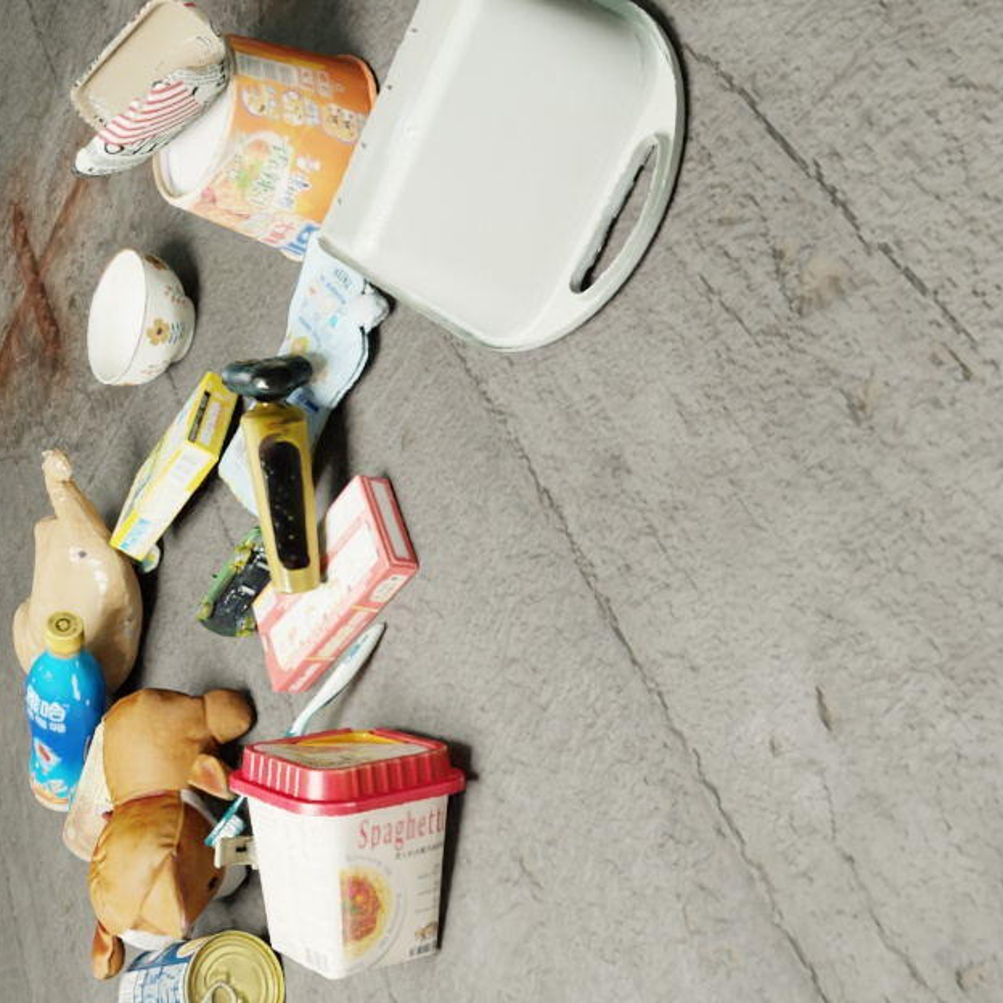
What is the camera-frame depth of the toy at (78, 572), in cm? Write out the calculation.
Edge pixels: (64, 452), (25, 670)
Real span across the line of sight ≈ 18.5 cm
Span in the image = √((64 - 25)² + (670 - 452)²) = 221 px
Focal length ≈ 1470 px
Distance from the camera = focal length · real span / span in the image = 1470 · 18.5 / 221 = 123.1 cm
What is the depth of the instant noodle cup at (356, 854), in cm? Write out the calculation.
Edge pixels: (337, 729), (337, 980)
Real span across the line of sight ≈ 14.8 cm
Span in the image = 980 - 729 = 251 px
Distance from the camera = focal length · real span / span in the image = 1470 · 14.8 / 251 = 86.7 cm
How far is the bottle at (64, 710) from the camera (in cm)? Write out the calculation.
Edge pixels: (64, 611), (64, 810)
Real span across the line of sight ≈ 16.1 cm
Span in the image = 810 - 611 = 199 px
Distance from the camera = focal length · real span / span in the image = 1470 · 16.1 / 199 = 118.9 cm
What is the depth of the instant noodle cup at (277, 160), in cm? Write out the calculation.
Edge pixels: (351, 54), (266, 245)
Real span across the line of sight ≈ 14.9 cm
Span in the image = √((351 - 266)² + (245 - 54)²) = 209 px
Distance from the camera = focal length · real span / span in the image = 1470 · 14.9 / 209 = 104.8 cm
